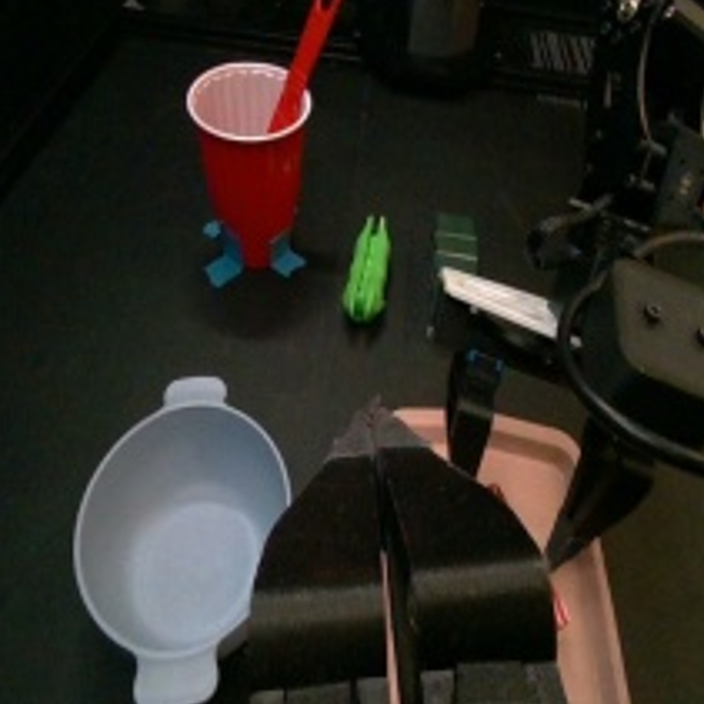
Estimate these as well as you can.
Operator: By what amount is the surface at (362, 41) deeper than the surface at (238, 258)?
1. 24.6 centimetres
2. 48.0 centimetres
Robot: 1. 24.6 centimetres
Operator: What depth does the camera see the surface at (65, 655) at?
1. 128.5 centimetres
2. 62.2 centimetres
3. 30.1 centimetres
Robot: 3. 30.1 centimetres
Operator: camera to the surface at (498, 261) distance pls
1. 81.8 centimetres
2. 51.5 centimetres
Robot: 2. 51.5 centimetres
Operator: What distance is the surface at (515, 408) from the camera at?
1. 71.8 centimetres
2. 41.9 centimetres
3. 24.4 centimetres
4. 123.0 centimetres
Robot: 2. 41.9 centimetres
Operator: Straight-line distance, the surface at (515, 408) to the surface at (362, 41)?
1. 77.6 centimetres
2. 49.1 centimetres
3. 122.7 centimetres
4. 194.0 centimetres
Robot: 2. 49.1 centimetres
